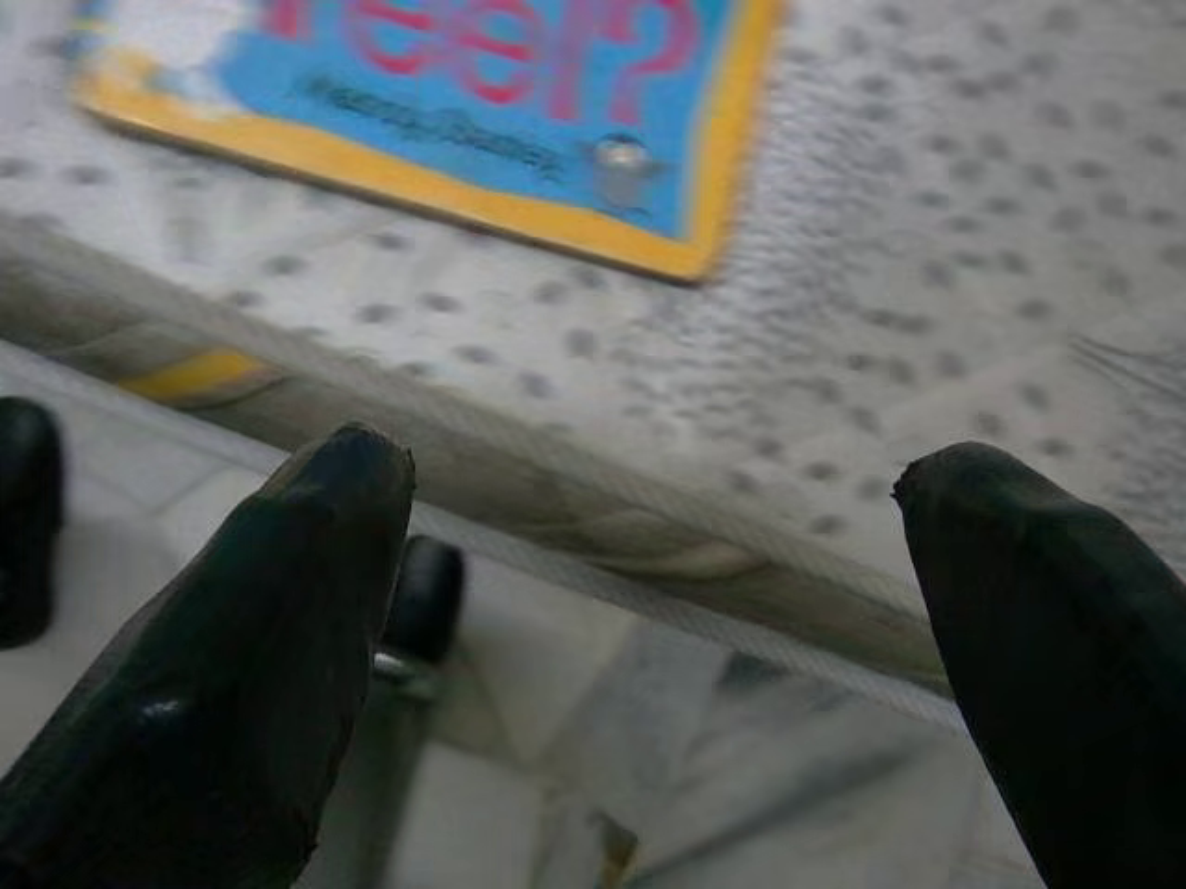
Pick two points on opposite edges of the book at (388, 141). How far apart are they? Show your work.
Real size: about 16.1 cm
Opposite edges: (164, 141), (751, 141)
Apparent size = 751 - 164 = 587 px
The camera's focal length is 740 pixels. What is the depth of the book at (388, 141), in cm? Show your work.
Depth = focal length * real size / apparent size = 740 * 16.1 / 587 = 20.3 cm
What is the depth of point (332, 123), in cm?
19.5
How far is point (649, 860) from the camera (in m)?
0.688
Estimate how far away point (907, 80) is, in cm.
22.2
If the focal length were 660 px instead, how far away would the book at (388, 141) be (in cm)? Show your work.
Depth = focal length * real size / apparent size = 660 * 16.1 / 587 = 18.1 cm
